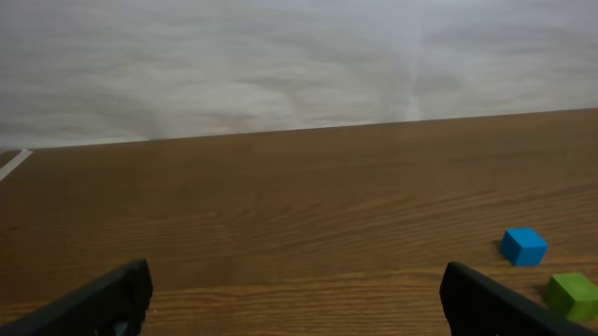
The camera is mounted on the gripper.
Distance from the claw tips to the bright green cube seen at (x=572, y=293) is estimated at eleven inches.
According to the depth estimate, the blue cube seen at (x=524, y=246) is twelve inches from the camera.
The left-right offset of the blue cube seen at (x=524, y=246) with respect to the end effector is nine inches right.
